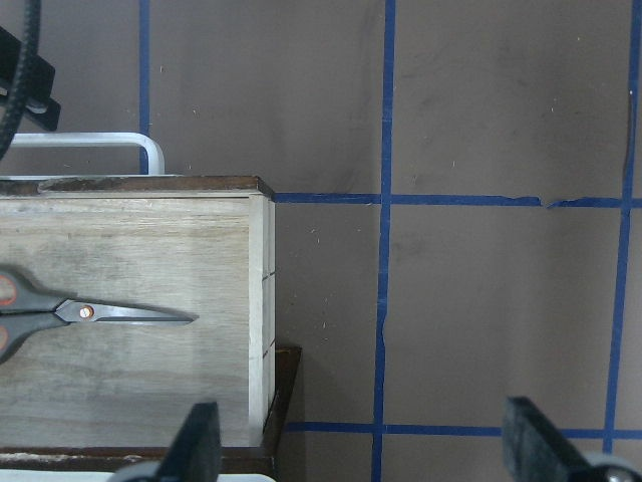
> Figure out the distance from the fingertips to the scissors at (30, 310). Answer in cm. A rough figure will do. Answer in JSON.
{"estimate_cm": 30}
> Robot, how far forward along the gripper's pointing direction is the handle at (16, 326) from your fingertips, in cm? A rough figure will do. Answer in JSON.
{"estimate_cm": 19}
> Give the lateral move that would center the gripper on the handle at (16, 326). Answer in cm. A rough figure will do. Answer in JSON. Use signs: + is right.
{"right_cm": -25}
